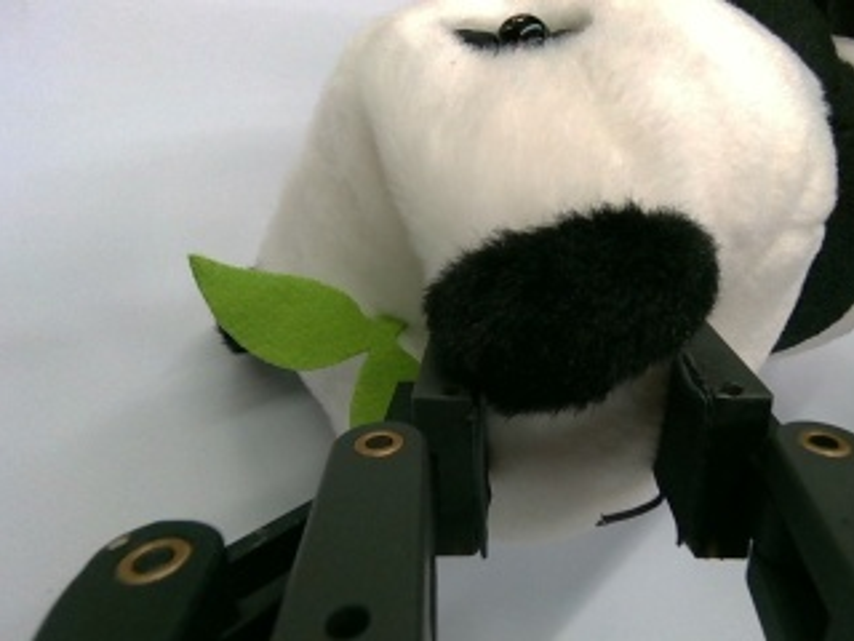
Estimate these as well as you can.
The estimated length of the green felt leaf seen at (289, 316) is 0.033 metres.
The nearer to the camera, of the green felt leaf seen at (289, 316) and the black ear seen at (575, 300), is the black ear.
